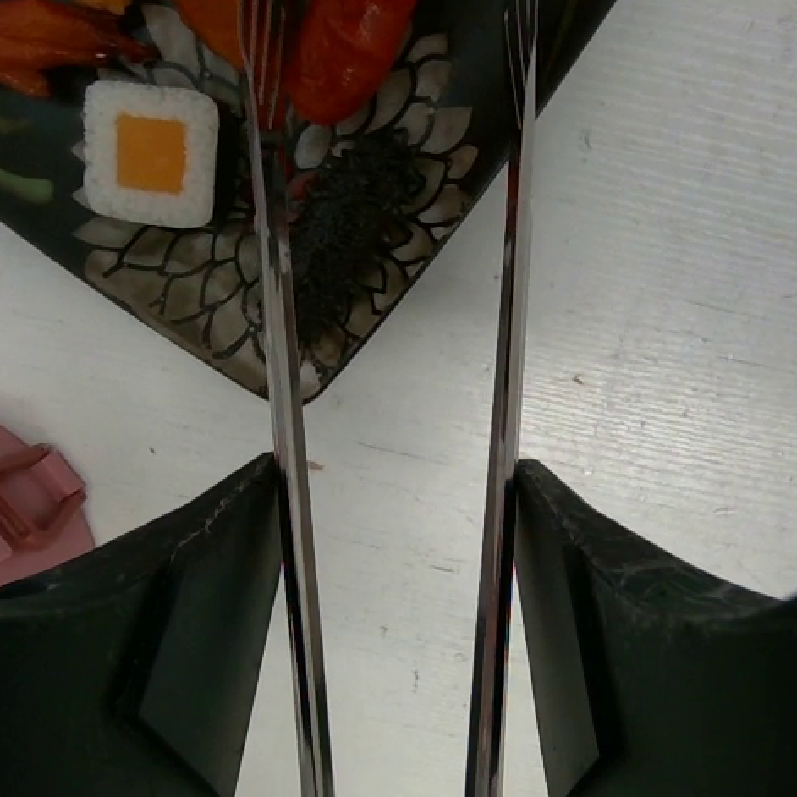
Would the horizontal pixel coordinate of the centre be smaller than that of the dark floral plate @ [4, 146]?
no
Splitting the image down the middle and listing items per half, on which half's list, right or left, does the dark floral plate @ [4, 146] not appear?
right
